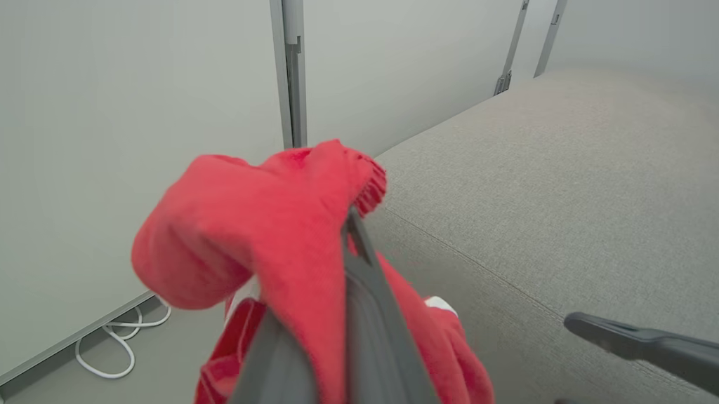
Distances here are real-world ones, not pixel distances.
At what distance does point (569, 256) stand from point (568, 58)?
4.078 ft

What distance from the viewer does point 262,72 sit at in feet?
2.15

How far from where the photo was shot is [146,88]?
0.51 m

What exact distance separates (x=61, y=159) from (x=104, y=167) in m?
0.06

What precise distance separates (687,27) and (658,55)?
4.15 inches

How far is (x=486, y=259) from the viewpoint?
16.90 inches

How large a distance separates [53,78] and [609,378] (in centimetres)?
74.3

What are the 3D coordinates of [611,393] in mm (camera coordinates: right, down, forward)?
(247, 188, 343)

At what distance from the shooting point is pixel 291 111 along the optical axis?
76.1cm

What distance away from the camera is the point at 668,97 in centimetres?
82.1

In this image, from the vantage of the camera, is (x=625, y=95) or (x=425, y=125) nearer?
(x=625, y=95)

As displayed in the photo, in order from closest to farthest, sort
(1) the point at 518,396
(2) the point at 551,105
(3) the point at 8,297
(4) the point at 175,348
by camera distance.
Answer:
(1) the point at 518,396
(3) the point at 8,297
(4) the point at 175,348
(2) the point at 551,105

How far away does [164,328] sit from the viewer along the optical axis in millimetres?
700

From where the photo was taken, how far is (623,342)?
0.483 feet

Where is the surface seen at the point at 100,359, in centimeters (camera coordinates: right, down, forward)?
(-50.7, 31.0, 63.7)

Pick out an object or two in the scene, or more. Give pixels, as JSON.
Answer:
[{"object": "fabric", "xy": [241, 228]}]

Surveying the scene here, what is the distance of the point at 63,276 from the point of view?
541mm

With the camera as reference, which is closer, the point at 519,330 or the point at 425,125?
the point at 519,330
